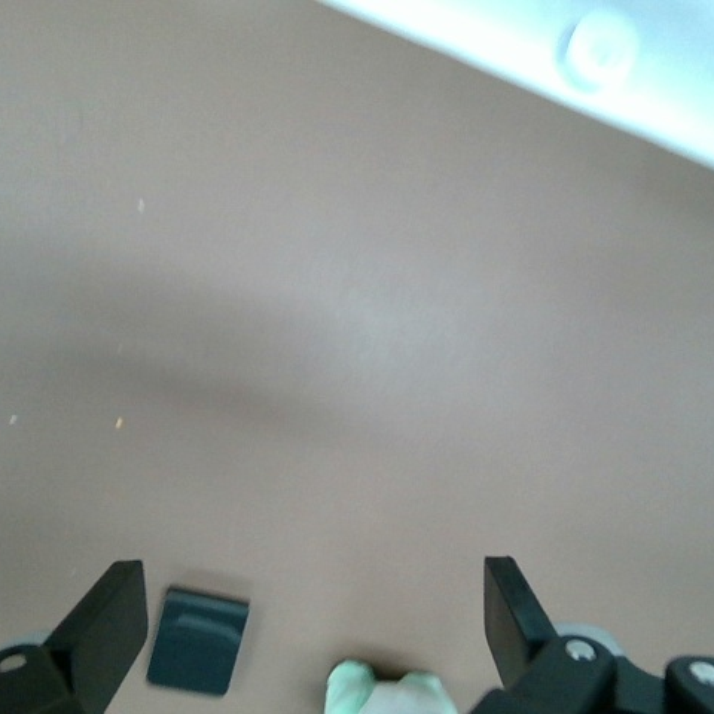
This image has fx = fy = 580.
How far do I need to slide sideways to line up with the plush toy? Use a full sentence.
With respect to the gripper tips, the lateral displacement of the plush toy is 1.5 cm right.
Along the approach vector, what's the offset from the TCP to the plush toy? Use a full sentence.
For the fingertips to be even with the plush toy, the arm must advance 27.6 cm.
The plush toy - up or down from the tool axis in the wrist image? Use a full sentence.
In the gripper's camera frame, the direction toward the plush toy is down.
